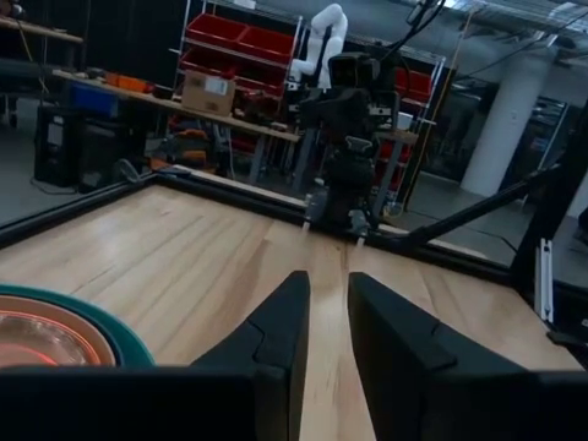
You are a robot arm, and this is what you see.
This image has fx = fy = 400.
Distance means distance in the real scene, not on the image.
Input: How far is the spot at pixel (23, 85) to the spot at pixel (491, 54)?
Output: 5.16 meters
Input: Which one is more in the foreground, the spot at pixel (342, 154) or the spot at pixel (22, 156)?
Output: the spot at pixel (342, 154)
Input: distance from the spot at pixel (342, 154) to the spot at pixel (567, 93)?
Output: 5.35 meters
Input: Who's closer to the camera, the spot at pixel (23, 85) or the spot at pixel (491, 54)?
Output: the spot at pixel (23, 85)
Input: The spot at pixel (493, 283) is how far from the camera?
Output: 0.76 meters
